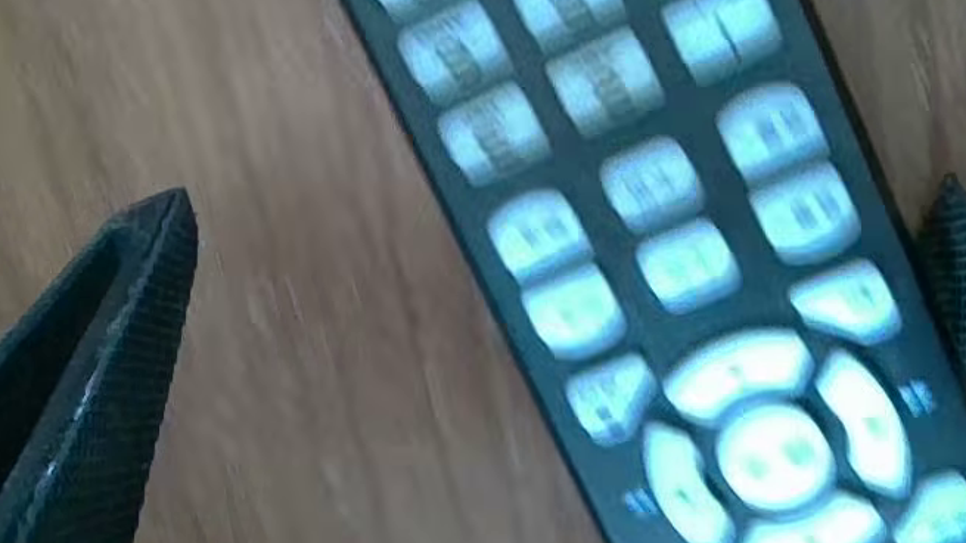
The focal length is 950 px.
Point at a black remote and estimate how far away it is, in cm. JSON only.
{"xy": [637, 198], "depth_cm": 11.3}
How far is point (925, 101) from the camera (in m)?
0.124
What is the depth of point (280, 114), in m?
0.140
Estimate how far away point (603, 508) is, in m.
0.122
